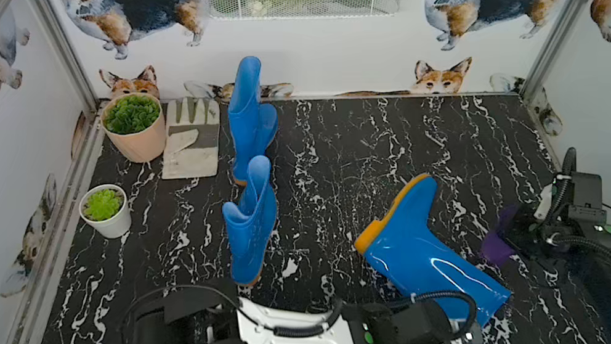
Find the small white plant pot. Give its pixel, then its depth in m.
(105, 206), 0.913 m
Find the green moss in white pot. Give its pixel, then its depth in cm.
(103, 204), 91.0 cm
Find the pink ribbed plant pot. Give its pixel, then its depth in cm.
(134, 124), 104.3 cm
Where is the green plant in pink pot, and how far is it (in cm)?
(125, 115), 104.0 cm
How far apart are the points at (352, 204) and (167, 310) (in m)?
0.613
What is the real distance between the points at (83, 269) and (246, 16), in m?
0.611
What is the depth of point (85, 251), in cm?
96.8
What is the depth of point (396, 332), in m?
0.611
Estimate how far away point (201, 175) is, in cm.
108.2
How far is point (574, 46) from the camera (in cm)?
112.4
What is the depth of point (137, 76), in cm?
122.2
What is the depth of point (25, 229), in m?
0.963
